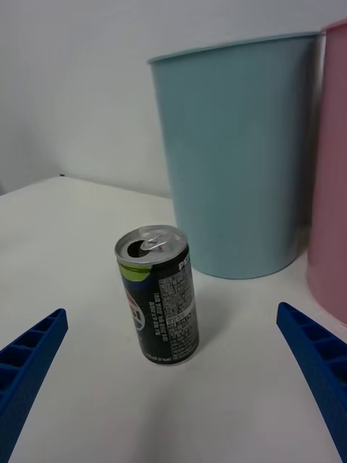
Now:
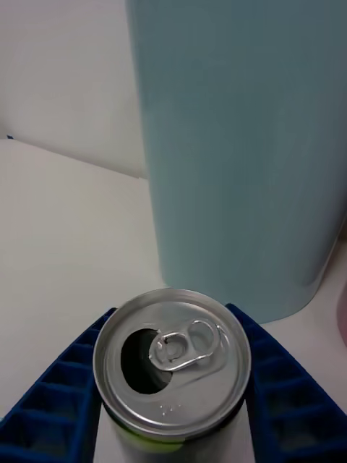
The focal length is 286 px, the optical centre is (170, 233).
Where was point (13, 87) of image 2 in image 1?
[68, 136]
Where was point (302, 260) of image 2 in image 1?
[269, 227]
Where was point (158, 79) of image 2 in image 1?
[172, 122]
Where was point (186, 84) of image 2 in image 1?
[186, 123]
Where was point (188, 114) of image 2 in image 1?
[188, 139]
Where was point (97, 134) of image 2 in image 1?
[132, 167]
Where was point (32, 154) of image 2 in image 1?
[81, 185]
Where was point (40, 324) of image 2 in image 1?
[97, 284]
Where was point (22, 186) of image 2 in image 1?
[75, 207]
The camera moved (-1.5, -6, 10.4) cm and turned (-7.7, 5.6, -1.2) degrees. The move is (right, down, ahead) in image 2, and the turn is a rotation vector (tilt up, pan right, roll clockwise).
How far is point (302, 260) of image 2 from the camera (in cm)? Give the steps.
Match in image 1: (269, 227)
Lens distortion: small
With the camera's turn undone = (269, 227) rotated by (7.7, -5.6, 1.2) degrees = (240, 191)
Parallax in y = 191 - 260 = -69 px
Pixels from centre = 191 - 233 = -42 px
Depth = (focal length * move down - pixels from centre * move ahead) / parallax = (286 * (-6) - (-42) * 10.4) / (-69) = (-1716 - (-436.8)) / (-69) = -1279.2 / (-69) = 18.5 cm
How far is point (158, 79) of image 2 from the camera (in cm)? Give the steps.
Match in image 1: (172, 122)
Lens distortion: small
With the camera's turn undone = (172, 122) rotated by (7.7, -5.6, 1.2) degrees = (146, 74)
Parallax in x = 146 - 158 = -12 px
Pixels from centre = 146 - 170 = -24 px
Depth = (focal length * move right - pixels from centre * move ahead) / parallax = (286 * (-1.5) - (-24) * 10.4) / (-12) = (-429 - (-249.6)) / (-12) = -179.4 / (-12) = 15.0 cm
